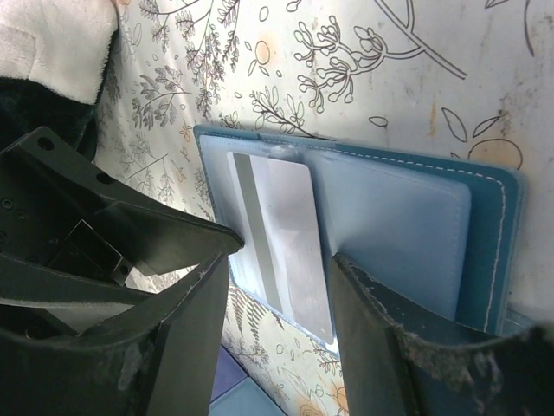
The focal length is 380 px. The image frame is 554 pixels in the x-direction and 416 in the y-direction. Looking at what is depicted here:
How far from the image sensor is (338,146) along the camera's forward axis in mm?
130

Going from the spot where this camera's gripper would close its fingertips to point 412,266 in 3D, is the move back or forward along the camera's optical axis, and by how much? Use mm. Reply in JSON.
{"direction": "back", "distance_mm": 35}

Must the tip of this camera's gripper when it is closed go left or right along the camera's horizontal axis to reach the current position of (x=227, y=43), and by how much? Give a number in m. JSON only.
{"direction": "left", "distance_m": 0.022}

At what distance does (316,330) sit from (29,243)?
5.71 inches

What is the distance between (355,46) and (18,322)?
171 millimetres

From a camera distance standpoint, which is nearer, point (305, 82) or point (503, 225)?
point (503, 225)

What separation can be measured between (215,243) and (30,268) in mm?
81

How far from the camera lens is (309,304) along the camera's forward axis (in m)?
0.173

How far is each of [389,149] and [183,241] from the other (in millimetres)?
124

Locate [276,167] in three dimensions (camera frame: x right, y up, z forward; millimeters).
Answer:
(0, 16, 150)

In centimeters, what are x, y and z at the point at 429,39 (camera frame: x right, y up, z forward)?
(3.9, 4.3, 9.4)

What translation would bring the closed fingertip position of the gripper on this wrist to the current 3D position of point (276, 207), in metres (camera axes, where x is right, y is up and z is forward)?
(-0.001, 0.020, 0.012)

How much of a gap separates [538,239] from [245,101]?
0.123 m

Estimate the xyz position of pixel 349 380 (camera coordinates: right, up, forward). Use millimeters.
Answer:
(21, -51, 109)

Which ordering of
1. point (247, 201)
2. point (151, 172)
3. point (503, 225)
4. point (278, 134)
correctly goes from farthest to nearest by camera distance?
point (151, 172)
point (247, 201)
point (278, 134)
point (503, 225)

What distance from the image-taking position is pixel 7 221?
0.176 meters

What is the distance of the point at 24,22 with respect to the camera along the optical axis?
0.782 ft

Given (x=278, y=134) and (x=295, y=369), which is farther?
(x=295, y=369)

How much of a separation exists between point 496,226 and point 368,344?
44 mm

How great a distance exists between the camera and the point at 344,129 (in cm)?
12.7

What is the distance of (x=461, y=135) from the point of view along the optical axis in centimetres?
9.6

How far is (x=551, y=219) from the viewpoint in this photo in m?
0.086

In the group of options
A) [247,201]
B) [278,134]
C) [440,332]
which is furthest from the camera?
[247,201]

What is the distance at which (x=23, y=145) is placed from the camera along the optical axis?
0.597 ft

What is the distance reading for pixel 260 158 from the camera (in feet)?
0.511

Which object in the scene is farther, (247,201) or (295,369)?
(295,369)

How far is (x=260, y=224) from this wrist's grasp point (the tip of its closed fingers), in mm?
32
